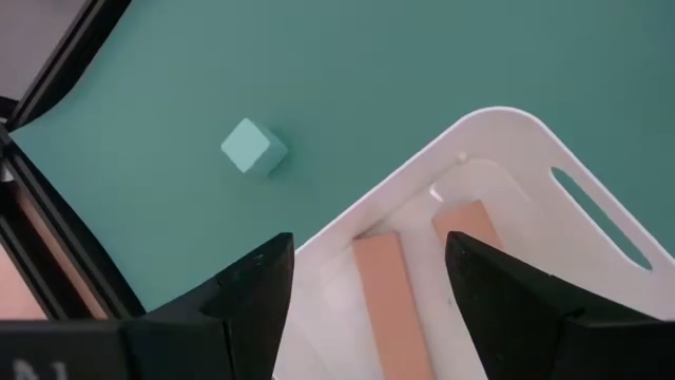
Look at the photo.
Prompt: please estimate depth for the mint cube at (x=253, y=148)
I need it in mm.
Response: Depth: 238 mm.

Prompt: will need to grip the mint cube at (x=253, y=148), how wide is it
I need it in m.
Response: Close to 0.039 m.

